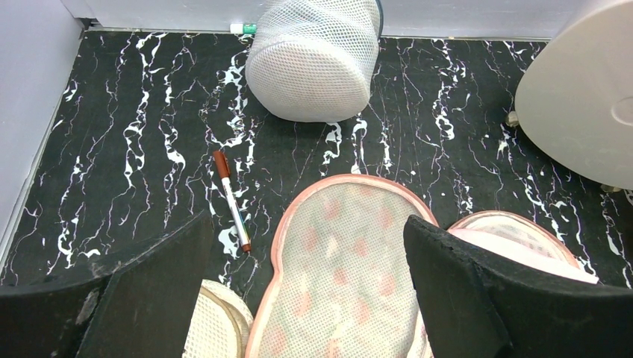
### Camera distance of the pen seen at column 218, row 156, in meters?
0.427

### To grab the pen, do I steer left or right?
left

